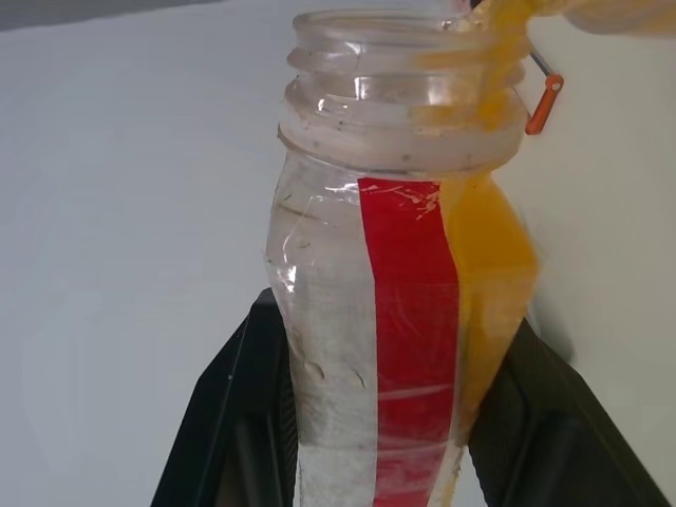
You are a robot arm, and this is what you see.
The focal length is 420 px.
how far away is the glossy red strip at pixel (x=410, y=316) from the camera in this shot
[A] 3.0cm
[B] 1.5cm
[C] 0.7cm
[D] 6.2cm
D

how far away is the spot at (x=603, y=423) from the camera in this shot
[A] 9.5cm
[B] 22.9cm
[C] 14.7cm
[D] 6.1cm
D

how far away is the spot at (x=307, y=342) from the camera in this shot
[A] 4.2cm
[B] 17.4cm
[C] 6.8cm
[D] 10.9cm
C

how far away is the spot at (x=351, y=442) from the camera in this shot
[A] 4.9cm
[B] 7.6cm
B

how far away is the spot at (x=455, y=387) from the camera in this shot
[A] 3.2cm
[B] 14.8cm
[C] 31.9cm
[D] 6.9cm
D

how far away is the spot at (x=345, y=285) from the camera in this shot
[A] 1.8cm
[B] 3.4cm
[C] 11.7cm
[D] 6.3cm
D

